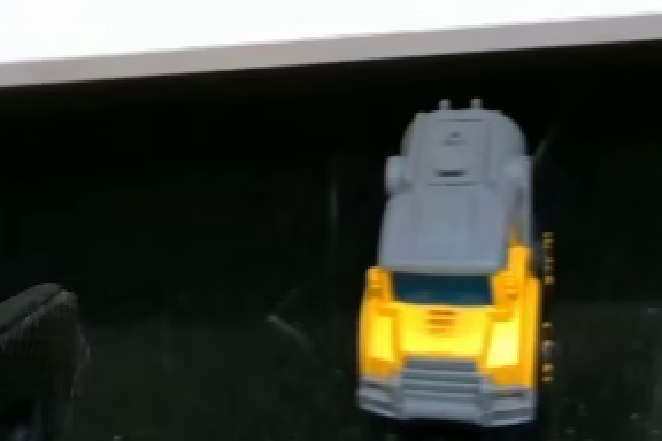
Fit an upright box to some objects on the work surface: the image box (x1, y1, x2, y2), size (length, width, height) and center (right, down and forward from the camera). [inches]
yellow gray toy truck: [356, 101, 552, 427], [3.8, 2.3, 2.9], [1.9, 0.8, 10.6] in

